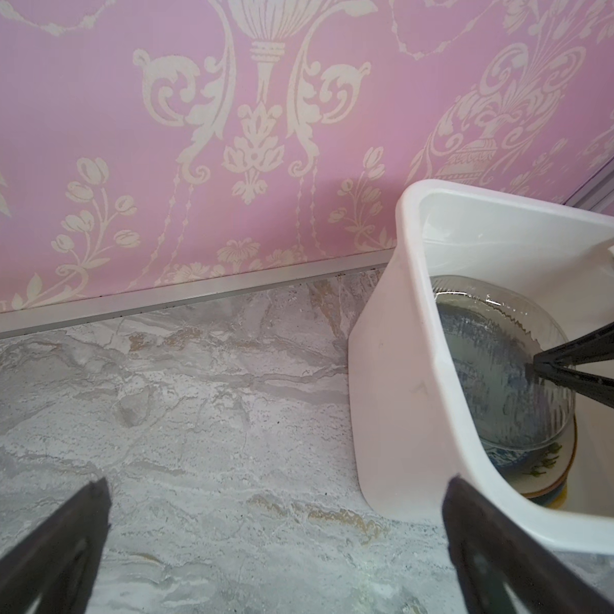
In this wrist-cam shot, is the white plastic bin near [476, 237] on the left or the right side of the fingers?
Right
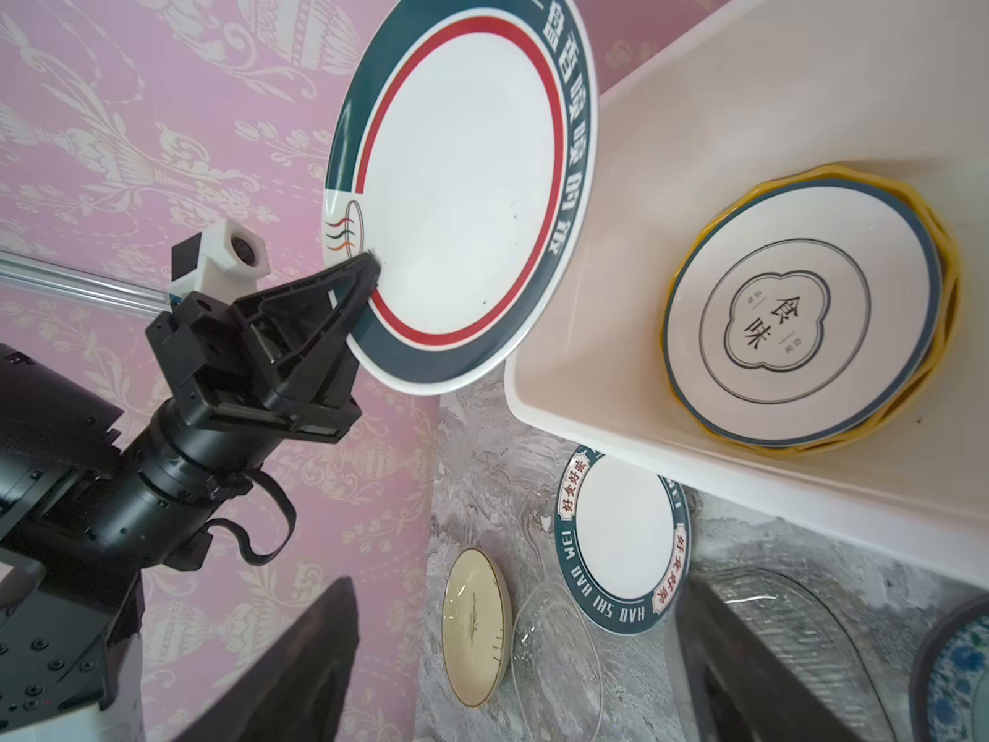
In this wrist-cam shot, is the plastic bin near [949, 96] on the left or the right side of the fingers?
Right
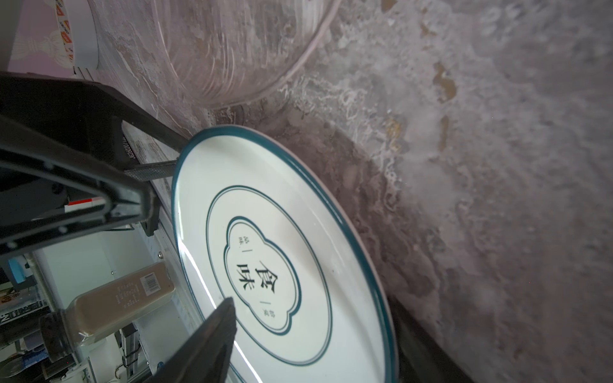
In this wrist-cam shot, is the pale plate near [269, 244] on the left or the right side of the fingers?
Left
